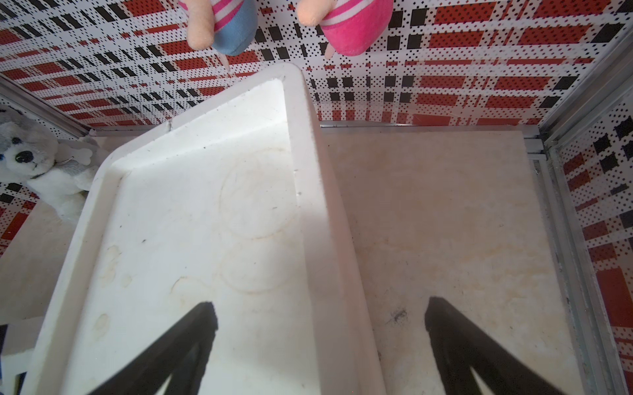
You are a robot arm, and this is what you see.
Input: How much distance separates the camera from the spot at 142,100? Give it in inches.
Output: In this image, the depth of the spot at 142,100 is roughly 21.9 in.
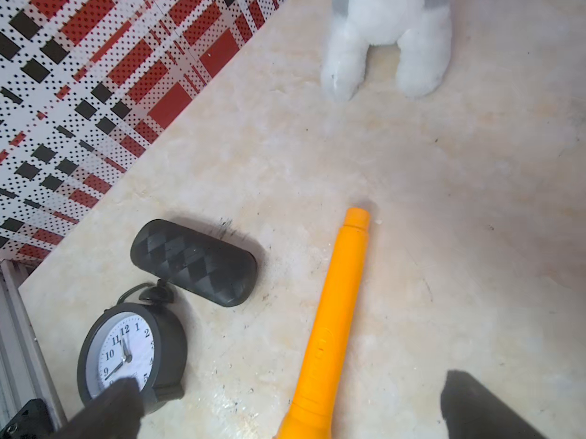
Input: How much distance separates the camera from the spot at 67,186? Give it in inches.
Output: In this image, the depth of the spot at 67,186 is roughly 18.5 in.
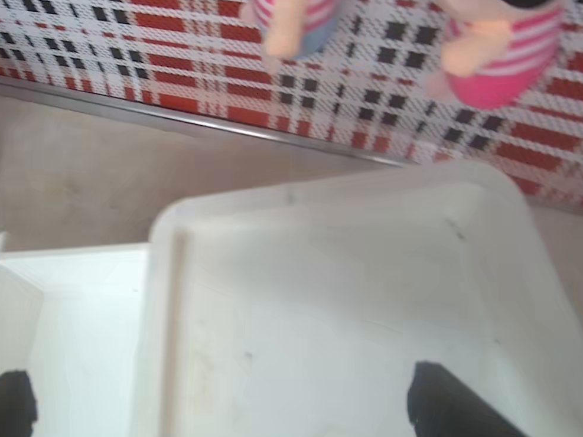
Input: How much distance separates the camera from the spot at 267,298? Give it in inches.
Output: In this image, the depth of the spot at 267,298 is roughly 9.3 in.
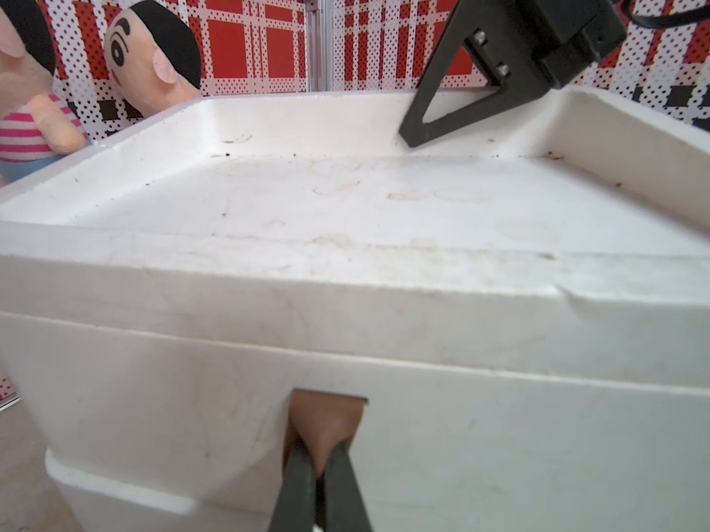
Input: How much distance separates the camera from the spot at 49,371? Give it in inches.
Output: In this image, the depth of the spot at 49,371 is roughly 3.9 in.
